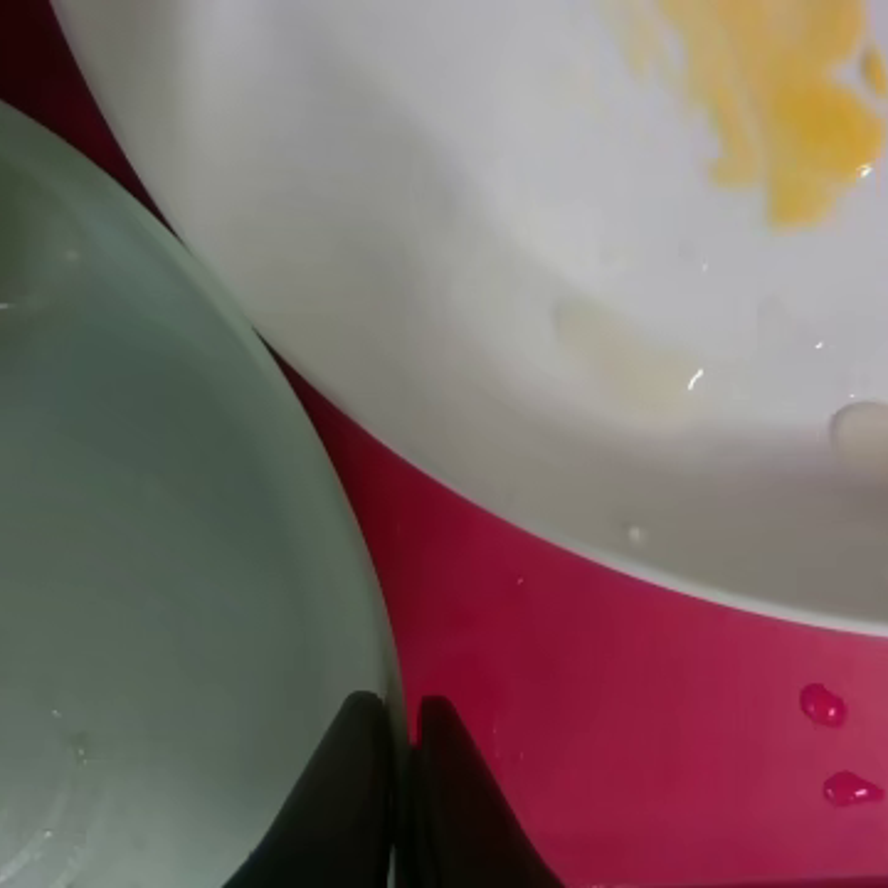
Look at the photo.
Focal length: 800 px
Question: lateral delta fingertips to the white plate at (600, 297)
A. 24mm to the right
B. 24mm to the left
Answer: A.

Question: Estimate how much forward motion is left before the fingertips draw level with the white plate at (600, 297).
A. 10mm
B. 21mm
Answer: B.

Question: Which way in the onboard image, up or down, gets the tool pointing at the white plate at (600, 297)?
A. up
B. down
Answer: A.

